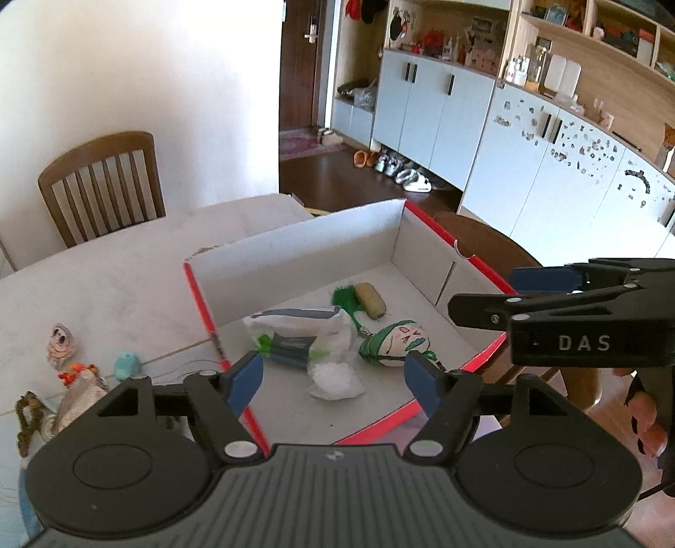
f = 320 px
<question>How far off is the spot at (109, 202) from the spot at (133, 390), in inches? Write numbers in words.</question>
<answer>Forty-five inches.</answer>
<question>How far from the spot at (122, 80) is the foil wrapper at (80, 392), in inches? Write numbers in words.</question>
<answer>Forty inches.</answer>
<question>Using depth, how far is the teal toy at (127, 366) from the spot at (433, 60), in inches? Write numbers in words.</question>
<answer>Eighty-six inches.</answer>
<question>Range to the spot at (109, 202), in inches? Write numbers in words.</question>
<answer>Thirty-five inches.</answer>
<question>Give an estimate of the distance between the spot at (458, 53) and the spot at (83, 369). I need it in inches. Write numbers in words.</question>
<answer>Ninety-eight inches.</answer>
<question>Need to know if the teal toy at (127, 366) is further from the camera than the spot at (122, 80). Write 1 for yes and 0 for no.</question>
<answer>0</answer>
